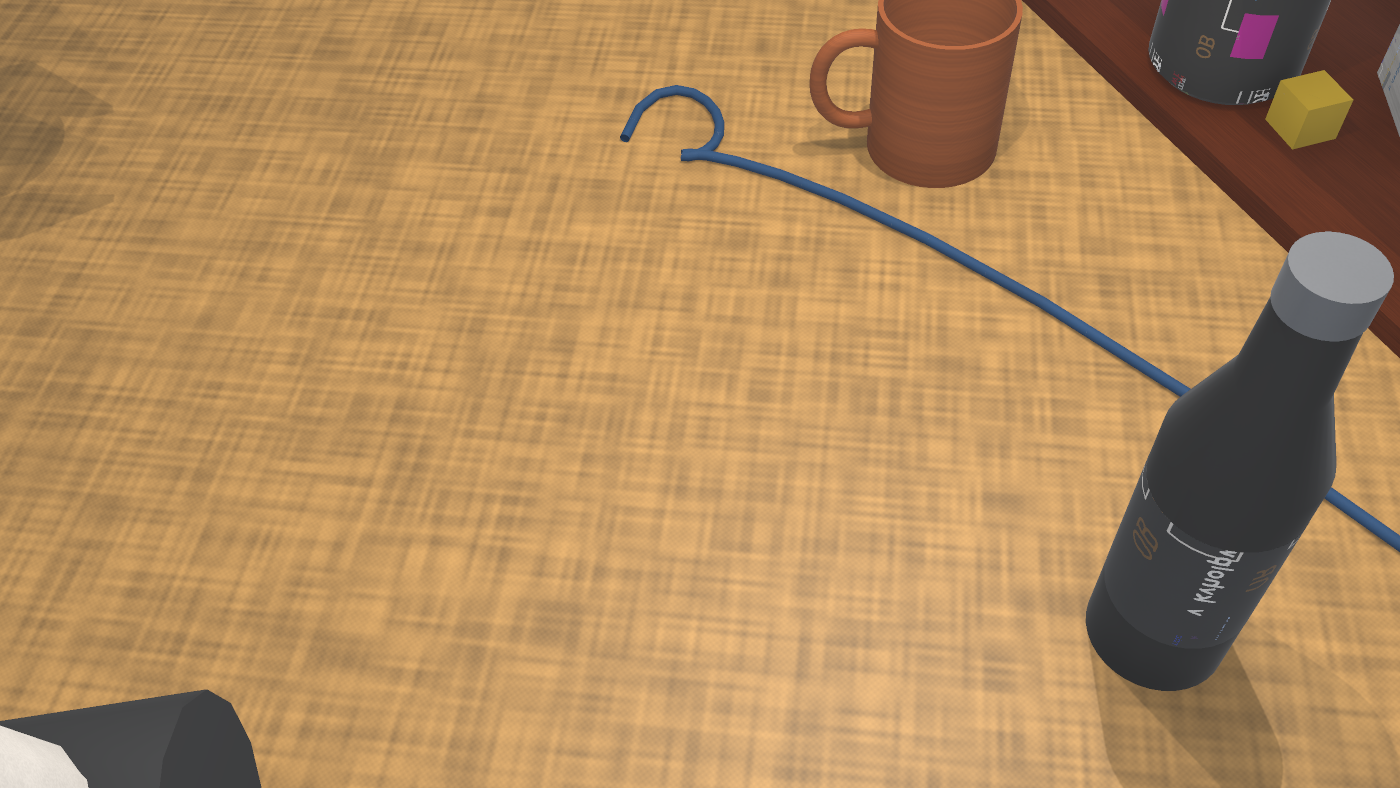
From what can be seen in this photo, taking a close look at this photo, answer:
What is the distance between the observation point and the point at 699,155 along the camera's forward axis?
0.761m

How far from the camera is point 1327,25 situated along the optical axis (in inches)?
31.34

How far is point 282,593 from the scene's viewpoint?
59.1 centimetres

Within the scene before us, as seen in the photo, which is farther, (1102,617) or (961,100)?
(961,100)

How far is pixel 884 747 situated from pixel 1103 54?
47.7 centimetres

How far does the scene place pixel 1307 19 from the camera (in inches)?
27.73

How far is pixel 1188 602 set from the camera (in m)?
0.485

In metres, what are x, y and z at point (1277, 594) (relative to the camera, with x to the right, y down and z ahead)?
(0.261, 0.090, 0.569)

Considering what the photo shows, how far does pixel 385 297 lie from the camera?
0.705 metres

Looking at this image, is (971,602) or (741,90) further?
(741,90)

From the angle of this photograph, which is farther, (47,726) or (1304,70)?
(1304,70)

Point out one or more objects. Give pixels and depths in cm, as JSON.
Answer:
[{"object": "block", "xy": [1308, 109], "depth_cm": 70.5}]

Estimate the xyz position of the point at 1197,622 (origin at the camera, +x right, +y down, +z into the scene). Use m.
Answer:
(0.195, 0.090, 0.494)

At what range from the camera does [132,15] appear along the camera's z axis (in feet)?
2.896

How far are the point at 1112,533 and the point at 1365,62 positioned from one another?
38.8cm

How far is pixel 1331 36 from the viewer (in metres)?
0.789

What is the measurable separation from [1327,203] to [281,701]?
0.602 m

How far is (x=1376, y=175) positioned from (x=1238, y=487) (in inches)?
14.81
